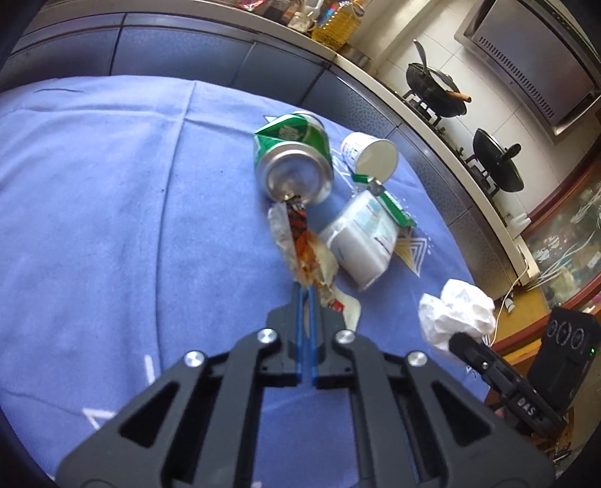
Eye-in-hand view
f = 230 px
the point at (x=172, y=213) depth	14.6 cm
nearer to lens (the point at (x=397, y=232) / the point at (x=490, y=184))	the point at (x=397, y=232)
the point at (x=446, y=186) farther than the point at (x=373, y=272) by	47.6 cm
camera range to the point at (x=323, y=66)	72.2 cm
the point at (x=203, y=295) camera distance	13.2 cm
